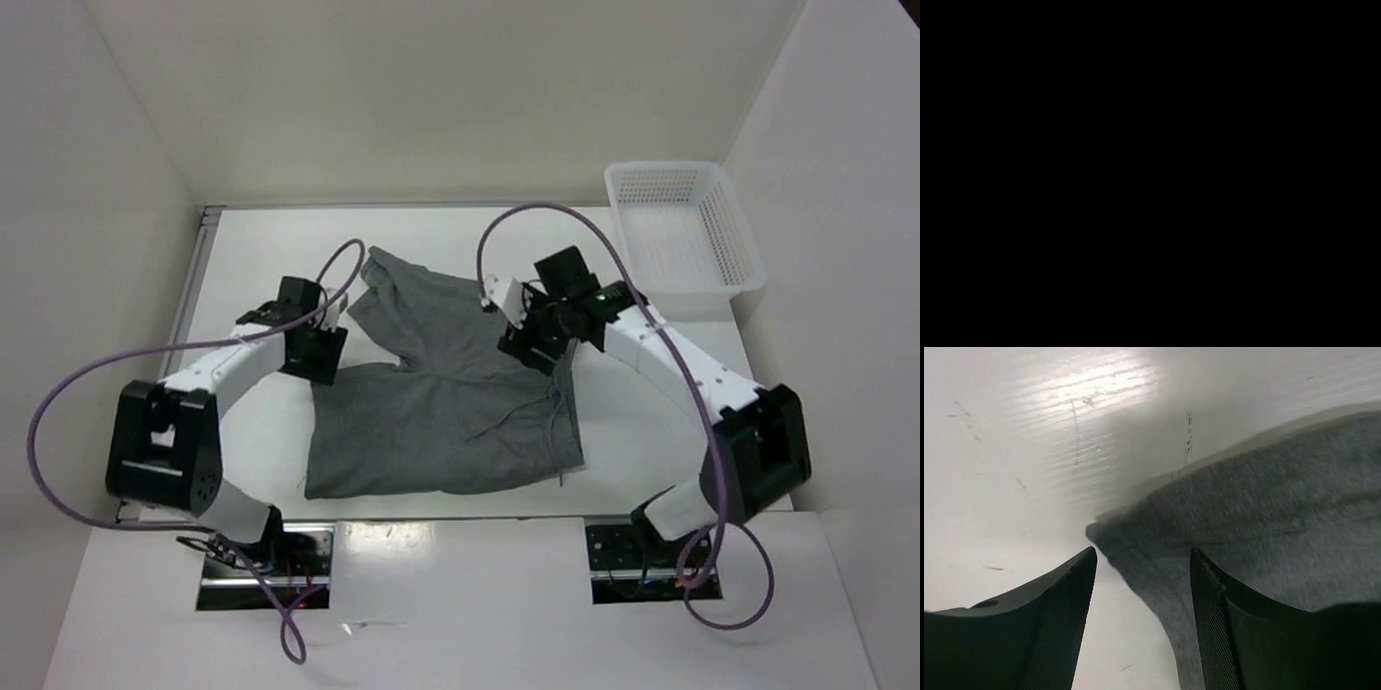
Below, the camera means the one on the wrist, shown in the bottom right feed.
(1) Quick one: the shorts at (1267, 505) nearer the lens than point (1111, 597)? (Y/N)
Solution: Y
(2) Is it the case that point (1022, 654) is closer to the camera than point (1075, 389)? (Y/N)
Solution: Y
(3) Which is nearer in depth, point (1017, 594) or point (1267, 492)?
Solution: point (1017, 594)
(4) Now determine: point (933, 539) or point (1369, 453), which is farther from the camera?
Solution: point (933, 539)
(5) How far is point (1022, 654) to the shorts at (1267, 505)? I need it in inches. Digits only.
Solution: 4.9
